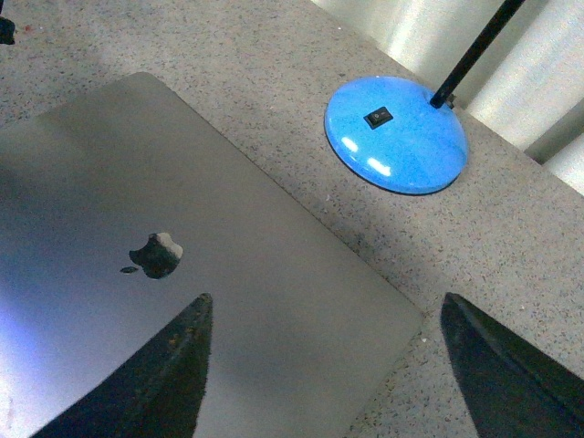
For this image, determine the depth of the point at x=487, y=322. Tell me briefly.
Somewhere near 8.4 centimetres.
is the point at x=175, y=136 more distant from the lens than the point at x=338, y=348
yes
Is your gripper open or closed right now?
It is open.
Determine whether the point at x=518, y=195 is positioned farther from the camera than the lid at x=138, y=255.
yes
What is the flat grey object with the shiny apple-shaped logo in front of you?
a laptop
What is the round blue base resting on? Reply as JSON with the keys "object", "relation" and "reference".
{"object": "round blue base", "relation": "on", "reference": "speckled grey surface"}
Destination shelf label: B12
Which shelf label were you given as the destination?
The destination shelf label is B12.
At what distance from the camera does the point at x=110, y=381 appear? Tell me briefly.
The point at x=110, y=381 sits about 6.5 centimetres away.
